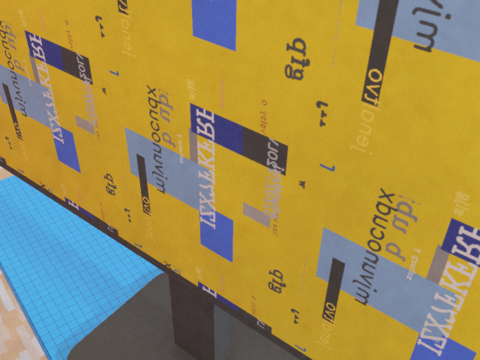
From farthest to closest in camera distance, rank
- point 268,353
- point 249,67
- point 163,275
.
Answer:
point 163,275 > point 268,353 > point 249,67

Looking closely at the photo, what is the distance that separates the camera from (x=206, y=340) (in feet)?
1.766

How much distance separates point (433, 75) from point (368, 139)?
0.169 ft

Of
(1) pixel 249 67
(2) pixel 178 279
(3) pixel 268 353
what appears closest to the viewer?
(1) pixel 249 67

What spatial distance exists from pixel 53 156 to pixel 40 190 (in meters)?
0.077

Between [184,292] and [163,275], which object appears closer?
[184,292]

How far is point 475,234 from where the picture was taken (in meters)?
0.275

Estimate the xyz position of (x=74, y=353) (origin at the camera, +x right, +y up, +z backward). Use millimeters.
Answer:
(-172, -181, -577)

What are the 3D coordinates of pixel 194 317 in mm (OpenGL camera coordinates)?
(-43, -132, -530)

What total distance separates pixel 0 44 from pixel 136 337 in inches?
12.69

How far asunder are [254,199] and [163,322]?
0.295 m

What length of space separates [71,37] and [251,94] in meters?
0.164

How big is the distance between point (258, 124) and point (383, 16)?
4.21 inches

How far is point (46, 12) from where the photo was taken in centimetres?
41.0

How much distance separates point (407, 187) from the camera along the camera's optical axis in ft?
0.939

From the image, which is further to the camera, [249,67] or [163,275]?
[163,275]

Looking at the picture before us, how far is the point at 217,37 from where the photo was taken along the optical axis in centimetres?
31.6

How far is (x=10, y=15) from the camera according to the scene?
17.42 inches

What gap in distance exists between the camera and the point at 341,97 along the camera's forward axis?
283mm

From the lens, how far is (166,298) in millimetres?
634

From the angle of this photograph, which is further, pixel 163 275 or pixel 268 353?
pixel 163 275

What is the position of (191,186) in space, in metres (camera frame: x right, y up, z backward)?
(-0.035, -0.005, -0.406)

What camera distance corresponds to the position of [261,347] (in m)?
0.587
